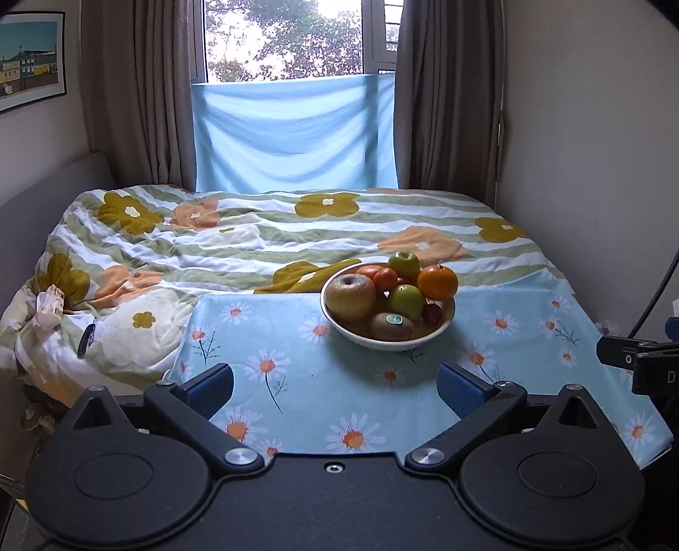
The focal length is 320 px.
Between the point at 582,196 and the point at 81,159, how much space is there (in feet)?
7.29

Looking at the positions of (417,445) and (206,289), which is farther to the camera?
(206,289)

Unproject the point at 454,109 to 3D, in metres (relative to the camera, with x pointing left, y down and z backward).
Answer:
(-0.601, -0.923, -1.306)

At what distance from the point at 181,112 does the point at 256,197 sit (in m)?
0.68

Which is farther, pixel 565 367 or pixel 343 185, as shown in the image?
pixel 343 185

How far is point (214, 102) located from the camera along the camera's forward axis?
1.40 metres

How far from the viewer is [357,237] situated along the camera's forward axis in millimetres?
1081

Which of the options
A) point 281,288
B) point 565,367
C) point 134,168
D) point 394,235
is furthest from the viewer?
point 134,168

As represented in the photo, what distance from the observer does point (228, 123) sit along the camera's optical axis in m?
1.48

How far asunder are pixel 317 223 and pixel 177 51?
1.19m

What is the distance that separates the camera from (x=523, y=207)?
1.26m

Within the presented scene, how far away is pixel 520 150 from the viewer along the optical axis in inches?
46.68

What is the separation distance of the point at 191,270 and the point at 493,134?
1514 millimetres

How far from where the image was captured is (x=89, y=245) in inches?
36.57

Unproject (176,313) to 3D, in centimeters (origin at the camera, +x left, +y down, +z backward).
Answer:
(43.1, 5.1, -78.8)

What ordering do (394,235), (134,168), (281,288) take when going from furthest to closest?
(134,168)
(394,235)
(281,288)

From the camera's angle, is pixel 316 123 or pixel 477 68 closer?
pixel 477 68

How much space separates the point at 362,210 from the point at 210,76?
117.2cm

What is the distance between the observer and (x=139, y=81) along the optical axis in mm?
1103

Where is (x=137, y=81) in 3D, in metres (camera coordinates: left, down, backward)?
(1.010, -1.092, -1.106)

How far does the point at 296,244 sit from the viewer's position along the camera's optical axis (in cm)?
106.8

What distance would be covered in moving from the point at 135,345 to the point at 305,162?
1328 mm

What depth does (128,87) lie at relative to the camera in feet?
3.62
